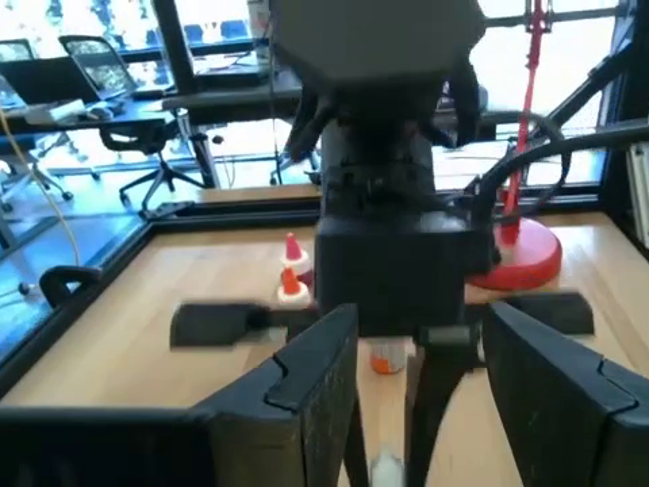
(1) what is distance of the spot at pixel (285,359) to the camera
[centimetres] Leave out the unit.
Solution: 7.5
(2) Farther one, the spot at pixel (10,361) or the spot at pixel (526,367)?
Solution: spot at pixel (10,361)
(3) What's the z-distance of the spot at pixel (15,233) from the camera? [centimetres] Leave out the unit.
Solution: 304.4
